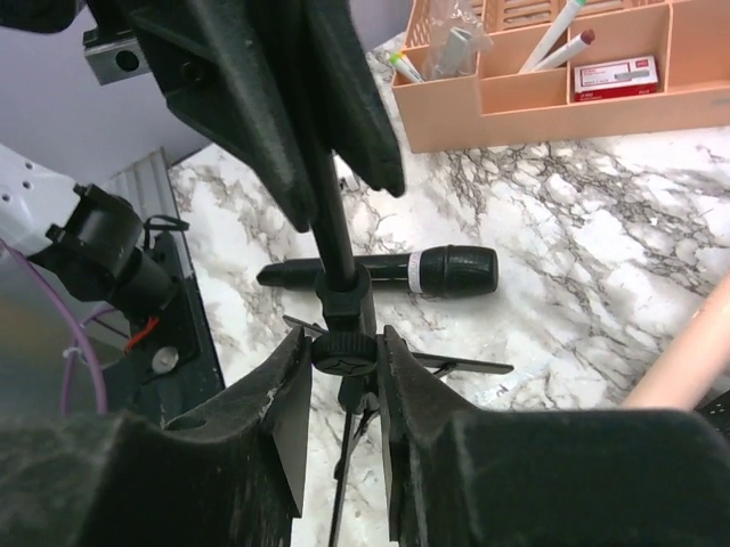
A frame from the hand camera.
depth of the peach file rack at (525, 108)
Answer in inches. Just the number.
17.9
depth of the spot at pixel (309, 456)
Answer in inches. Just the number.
4.3
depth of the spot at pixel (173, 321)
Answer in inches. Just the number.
18.5
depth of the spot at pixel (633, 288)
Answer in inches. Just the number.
13.7
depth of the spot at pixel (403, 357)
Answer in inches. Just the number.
4.3
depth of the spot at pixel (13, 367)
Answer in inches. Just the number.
20.5
